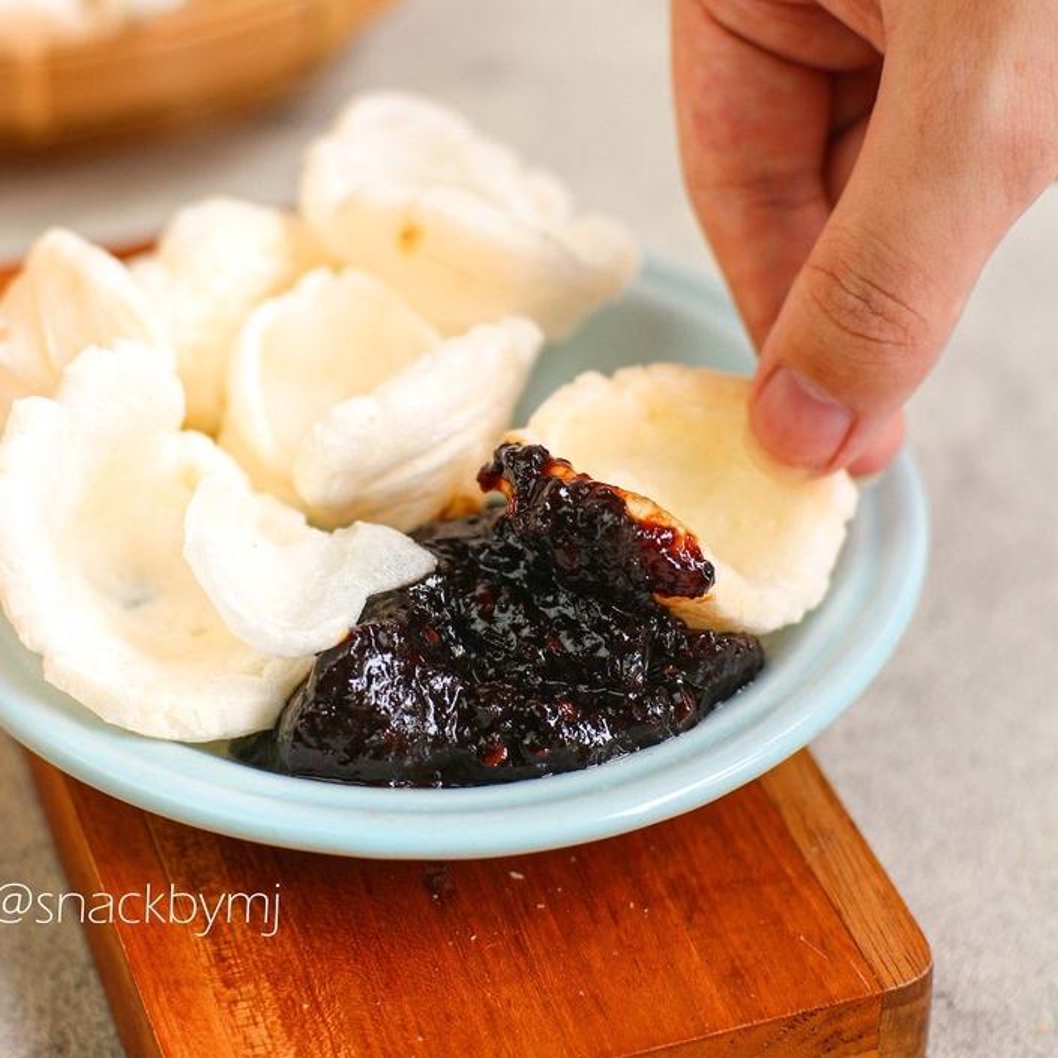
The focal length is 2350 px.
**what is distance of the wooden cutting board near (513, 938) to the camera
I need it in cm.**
Approximately 36.3 centimetres

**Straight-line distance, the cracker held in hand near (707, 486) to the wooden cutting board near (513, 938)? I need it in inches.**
Approximately 3.5 inches

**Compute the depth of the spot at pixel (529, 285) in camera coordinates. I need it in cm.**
Approximately 43.8 centimetres

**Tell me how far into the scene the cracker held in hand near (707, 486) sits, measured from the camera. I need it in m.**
Approximately 0.405 metres

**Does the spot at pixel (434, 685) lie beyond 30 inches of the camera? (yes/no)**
No

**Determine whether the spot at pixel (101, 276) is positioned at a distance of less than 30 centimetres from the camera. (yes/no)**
No

